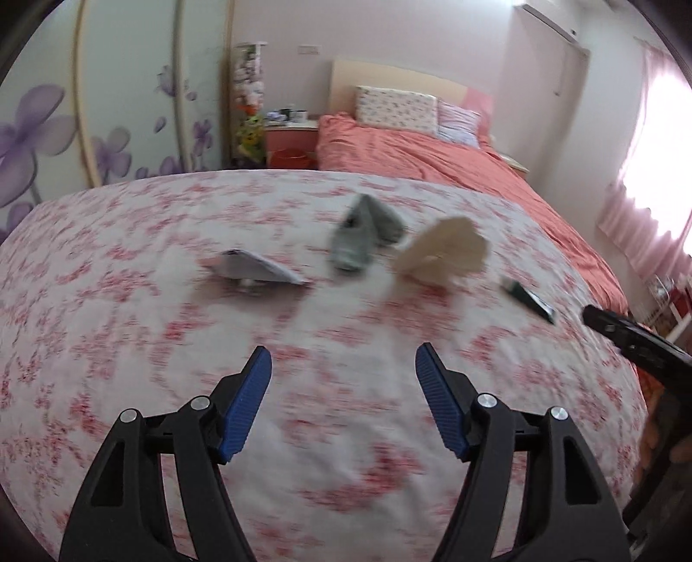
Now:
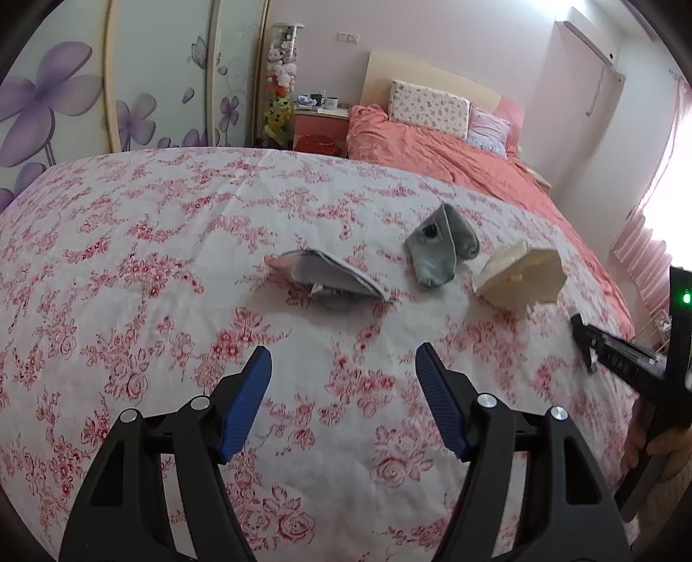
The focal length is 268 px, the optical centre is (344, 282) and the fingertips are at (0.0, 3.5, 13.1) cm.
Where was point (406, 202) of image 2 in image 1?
[342, 200]
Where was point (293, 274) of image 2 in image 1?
[222, 271]
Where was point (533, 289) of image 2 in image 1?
[456, 260]
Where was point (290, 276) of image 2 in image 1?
[220, 274]
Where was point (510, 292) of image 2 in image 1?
[436, 268]
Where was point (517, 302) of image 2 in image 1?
[444, 276]
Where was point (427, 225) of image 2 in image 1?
[352, 217]
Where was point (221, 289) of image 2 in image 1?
[173, 291]
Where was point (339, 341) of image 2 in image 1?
[261, 322]
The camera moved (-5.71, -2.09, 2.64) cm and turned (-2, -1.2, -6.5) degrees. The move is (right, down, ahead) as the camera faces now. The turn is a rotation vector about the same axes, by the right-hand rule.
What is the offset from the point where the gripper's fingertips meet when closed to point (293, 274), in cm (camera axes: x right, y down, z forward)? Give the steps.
Match in image 1: (222, 271)
Lens distortion: too large to triangulate
Estimated depth ≈ 16.9 cm
Right of the camera = (x − centre x) × depth ÷ focal length = (293 − 344) × 16.9 ÷ 268 = -3.2 cm
Down from the camera = (y − centre y) × depth ÷ focal length = (274 − 282) × 16.9 ÷ 268 = -0.5 cm
From the fingertips = (right, down, depth) − fingertips = (-3.2, -0.5, 16.9) − (0.0, 3.5, 13.1) = (-3.2, -4.0, 3.8) cm
Is that point where the fingertips would close? no
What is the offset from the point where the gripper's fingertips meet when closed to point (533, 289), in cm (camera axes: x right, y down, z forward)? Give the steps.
Match in image 1: (456, 260)
Lens distortion: too large to triangulate
Estimated depth ≈ 17.4 cm
Right of the camera ≈ 15.0 cm
Down from the camera ≈ 0.5 cm
From the fingertips = (right, down, depth) − fingertips = (15.0, 0.5, 17.4) − (0.0, 3.5, 13.1) = (15.0, -3.0, 4.3) cm
Is that point where the fingertips would close? no
